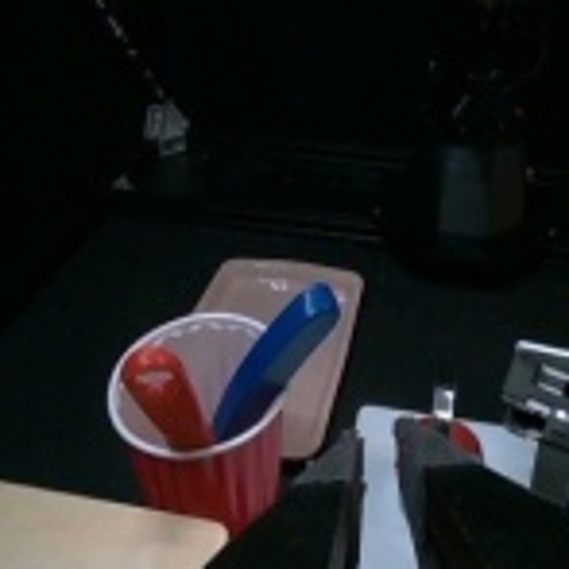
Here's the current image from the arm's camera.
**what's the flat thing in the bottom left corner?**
a light tan board or panel

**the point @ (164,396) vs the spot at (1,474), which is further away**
The spot at (1,474).

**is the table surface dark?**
Yes, the table surface is dark.

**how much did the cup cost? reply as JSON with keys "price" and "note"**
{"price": null, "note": "can't tell the cup's price from a photo"}

